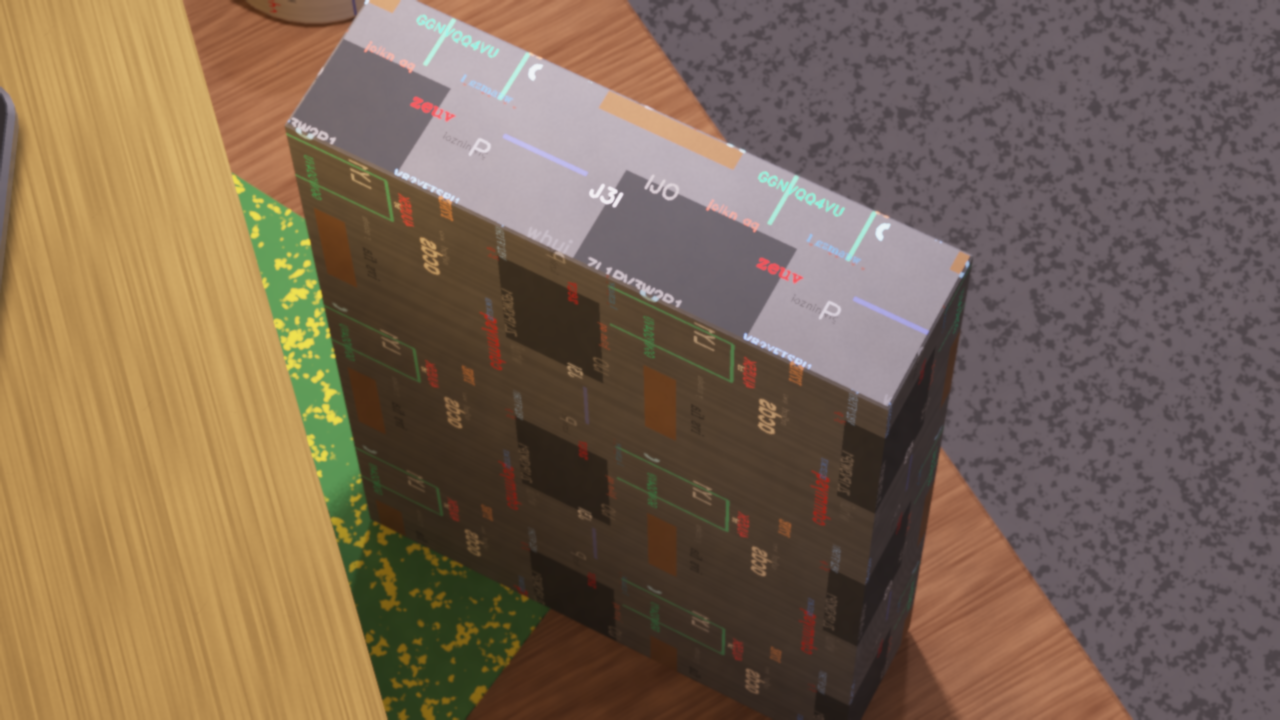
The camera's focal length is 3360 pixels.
the point at <406, 510> ↔ the box seen at <627, 360> distance (cm) ... 23.5
the box seen at <627, 360> depth (cm) ... 98.1
measured depth of the point at <429, 142> (cm) ... 95.7
3D dist the point at <429, 142> to the point at <765, 687> (cm) ... 29.1
depth reading for the point at <765, 687> (cm) ... 116.5
the point at <476, 540> to the point at <821, 602> straight line (cm) ... 16.5
spatial distance the point at <43, 566> to the point at <357, 566> (cm) ... 45.0
the point at <357, 566> observed depth (cm) ... 121.8
